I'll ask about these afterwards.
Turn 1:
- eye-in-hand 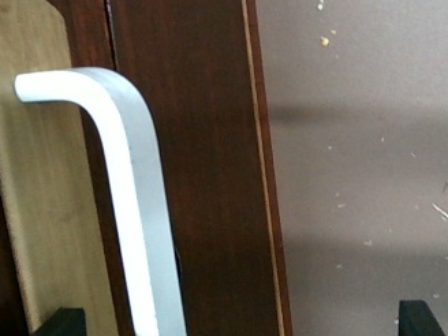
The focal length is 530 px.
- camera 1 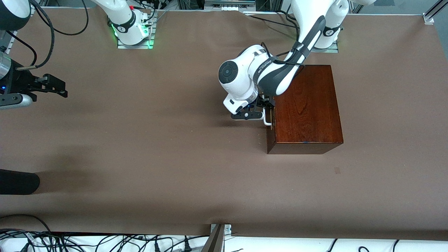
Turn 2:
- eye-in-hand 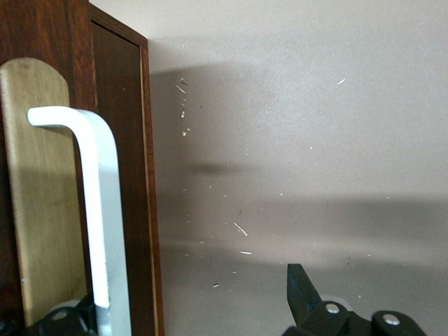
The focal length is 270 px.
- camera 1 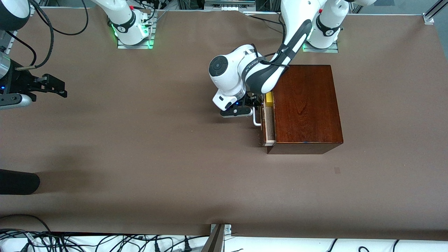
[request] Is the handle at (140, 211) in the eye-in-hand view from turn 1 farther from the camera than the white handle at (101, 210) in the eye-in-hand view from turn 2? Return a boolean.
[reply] true
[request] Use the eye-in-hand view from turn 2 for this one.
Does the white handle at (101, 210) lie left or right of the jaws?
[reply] left
